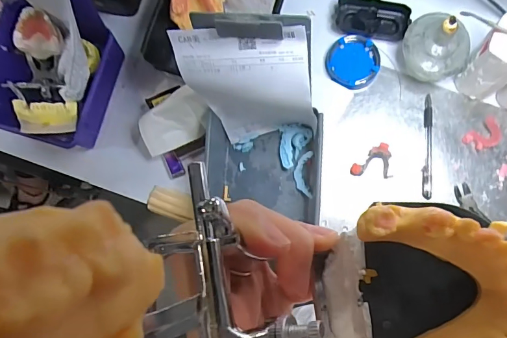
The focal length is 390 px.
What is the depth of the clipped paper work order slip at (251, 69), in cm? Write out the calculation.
Edge pixels: (167, 35), (310, 35)
Actual size ≈ 18.0 cm
Size in pixels = 310 − 167 = 143 px
Depth = focal length × actual size ÷ size in pixels = 390 × 18.0 ÷ 143 = 49.1 cm
